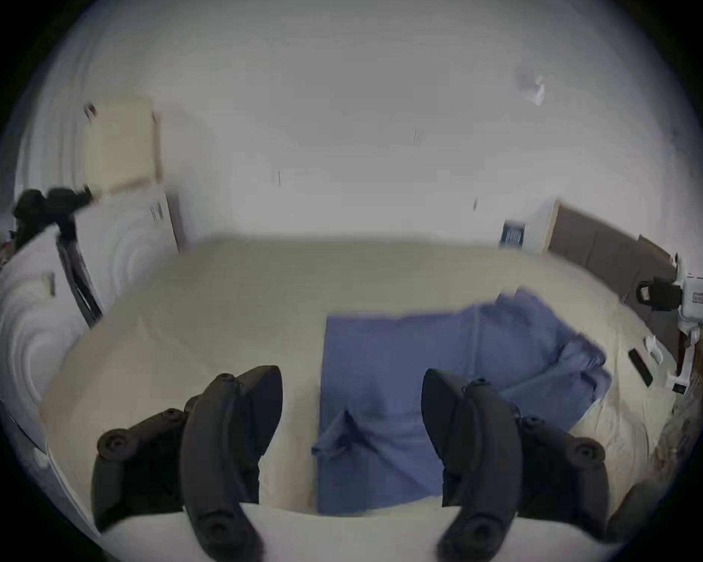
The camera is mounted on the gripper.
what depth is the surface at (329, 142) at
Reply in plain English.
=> From where the picture was taken, the surface at (329, 142) is about 0.797 m away.
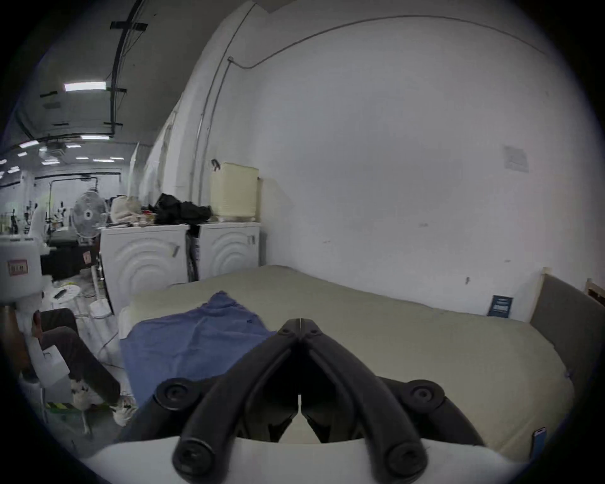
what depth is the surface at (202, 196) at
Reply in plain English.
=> From where the picture was taken, the surface at (202, 196) is about 1.823 m away.
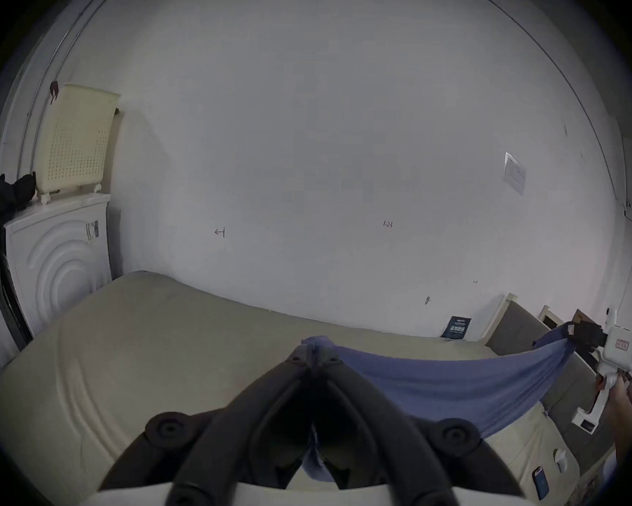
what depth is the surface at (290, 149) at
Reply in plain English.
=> From where the picture was taken, the surface at (290, 149) is about 0.691 m away.
